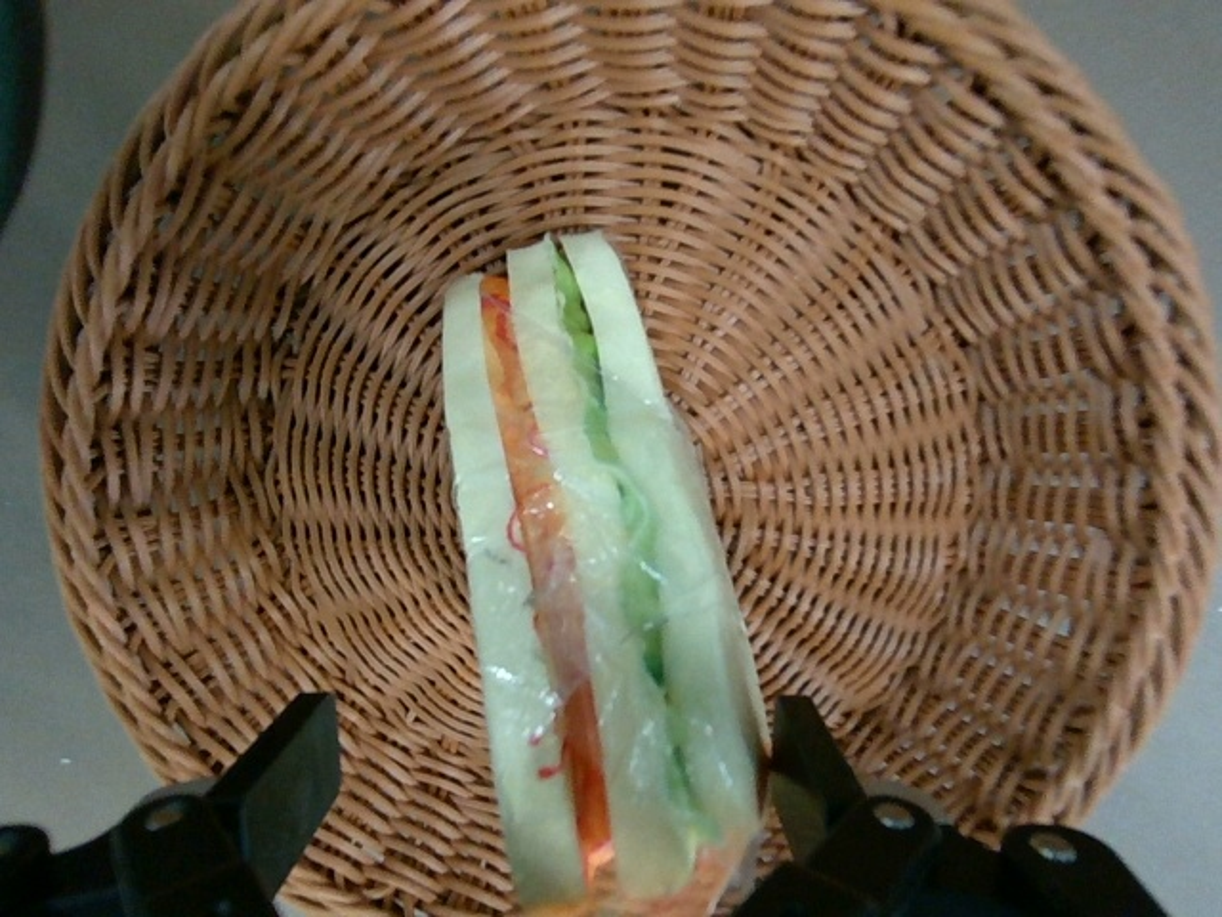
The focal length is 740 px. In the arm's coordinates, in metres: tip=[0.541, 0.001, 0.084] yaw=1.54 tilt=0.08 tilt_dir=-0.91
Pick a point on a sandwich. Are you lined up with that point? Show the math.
Sandwich: pixel (583, 652)
Spot straight below the gripper: (561, 705)
Error right in the image ≈ 0.007 m
Error up in the image ≈ 0.023 m
Image right, in the arm's axes = (cos(yaw), sin(yaw)) = (cos(1.54), sin(1.54)) = (0.031, 1.000)
Image up, in the arm's axes = (-sin(yaw), cos(yaw)) = (-1.000, 0.031)
Move = error right · image right + error up · image up = 0.007 · (0.031, 1.000) + 0.023 · (-1.000, 0.031) = (-0.023, 0.008) m
New position = tip + move = (0.541, 0.001) + (-0.023, 0.008) = (0.518, 0.009) m
Length of the move = √((-0.023)² + 0.008²) = 0.024 m
Lined up (within 0.02 m)? 0.024 ≥ 0.02, so no
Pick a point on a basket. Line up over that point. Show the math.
Basket: pixel (955, 383)
Spot straight below the gripper: (561, 705)
Error right in the image ≈ 0.106 m
Error up in the image ≈ 0.063 m
Image right, in the arm's axes = (cos(yaw), sin(yaw)) = (cos(1.54), sin(1.54)) = (0.031, 1.000)
Image up, in the arm's axes = (-sin(yaw), cos(yaw)) = (-1.000, 0.031)
Move = error right · image right + error up · image up = 0.106 · (0.031, 1.000) + 0.063 · (-1.000, 0.031) = (-0.060, 0.108) m
New position = tip + move = (0.541, 0.001) + (-0.060, 0.108) = (0.481, 0.109) m
Length of the move = √((-0.060)² + 0.108²) = 0.124 m
Lined up to begin with (within 0.02 m)? 0.124 ≥ 0.02, so no
